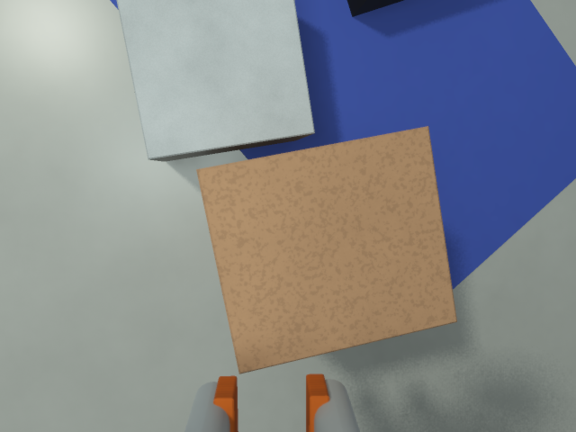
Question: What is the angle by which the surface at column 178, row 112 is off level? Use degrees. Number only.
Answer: 0

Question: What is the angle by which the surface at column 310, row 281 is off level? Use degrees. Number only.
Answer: 0

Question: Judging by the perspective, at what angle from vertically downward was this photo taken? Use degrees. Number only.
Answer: 10

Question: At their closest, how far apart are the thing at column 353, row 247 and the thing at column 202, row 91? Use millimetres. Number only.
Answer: 10

